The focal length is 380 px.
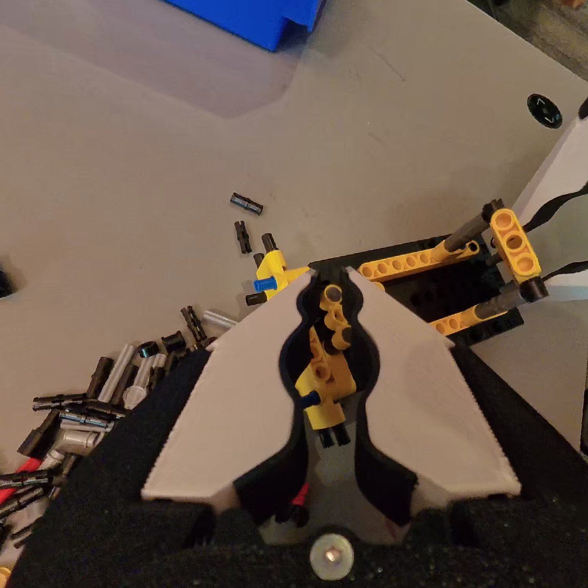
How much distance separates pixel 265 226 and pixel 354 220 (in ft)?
0.17

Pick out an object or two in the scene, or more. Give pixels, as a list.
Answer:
- blue pin (312, 399)

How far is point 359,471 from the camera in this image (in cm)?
7.7

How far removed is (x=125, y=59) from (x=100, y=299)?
0.14 meters

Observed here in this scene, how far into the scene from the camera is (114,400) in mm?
152

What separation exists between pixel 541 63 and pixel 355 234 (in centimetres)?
27.4

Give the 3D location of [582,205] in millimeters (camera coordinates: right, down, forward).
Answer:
(217, -65, 266)

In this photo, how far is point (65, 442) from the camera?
14.4 cm

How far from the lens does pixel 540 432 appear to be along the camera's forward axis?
68mm

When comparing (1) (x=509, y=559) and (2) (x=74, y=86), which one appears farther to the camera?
(2) (x=74, y=86)

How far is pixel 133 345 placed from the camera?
16.4 cm

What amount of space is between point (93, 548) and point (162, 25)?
0.26 m

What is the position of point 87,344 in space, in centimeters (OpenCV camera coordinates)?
(-8.0, 2.1, 16.1)

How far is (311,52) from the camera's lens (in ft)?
0.84

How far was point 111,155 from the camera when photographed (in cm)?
19.6

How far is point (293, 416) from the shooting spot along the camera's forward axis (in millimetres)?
76
